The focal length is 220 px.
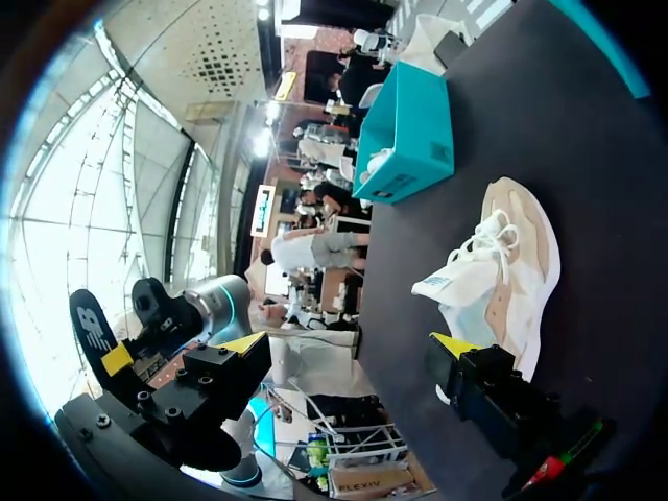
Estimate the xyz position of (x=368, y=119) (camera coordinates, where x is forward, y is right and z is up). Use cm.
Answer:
(66.4, 6.9, 48.4)

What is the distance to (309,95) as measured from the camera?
4707 millimetres

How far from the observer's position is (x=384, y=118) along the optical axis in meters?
0.644

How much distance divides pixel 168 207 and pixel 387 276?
19.077ft

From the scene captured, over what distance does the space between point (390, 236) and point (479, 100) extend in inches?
19.83

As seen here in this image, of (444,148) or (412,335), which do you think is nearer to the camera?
(444,148)

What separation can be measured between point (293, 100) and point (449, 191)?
20.915 ft

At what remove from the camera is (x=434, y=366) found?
95 mm

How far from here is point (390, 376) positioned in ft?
1.847

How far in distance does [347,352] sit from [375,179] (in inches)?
31.21

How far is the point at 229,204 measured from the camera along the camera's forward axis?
17.964ft

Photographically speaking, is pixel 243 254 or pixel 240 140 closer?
pixel 240 140

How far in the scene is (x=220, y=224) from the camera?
18.253 ft

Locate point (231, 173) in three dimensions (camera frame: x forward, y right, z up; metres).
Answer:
(5.225, -3.319, 2.334)

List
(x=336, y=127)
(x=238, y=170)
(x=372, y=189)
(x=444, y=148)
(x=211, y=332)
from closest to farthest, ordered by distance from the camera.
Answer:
(x=211, y=332), (x=444, y=148), (x=372, y=189), (x=336, y=127), (x=238, y=170)

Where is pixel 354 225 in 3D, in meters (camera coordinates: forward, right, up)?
(2.815, 0.065, 0.397)

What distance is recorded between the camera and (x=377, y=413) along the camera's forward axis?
2.069 metres

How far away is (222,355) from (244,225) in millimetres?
7064

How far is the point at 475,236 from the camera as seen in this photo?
0.727 feet

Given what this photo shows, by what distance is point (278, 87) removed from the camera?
454.2cm

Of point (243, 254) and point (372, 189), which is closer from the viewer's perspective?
point (372, 189)

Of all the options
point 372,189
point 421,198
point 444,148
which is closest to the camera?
point 444,148

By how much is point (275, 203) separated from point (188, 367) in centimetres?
662.7
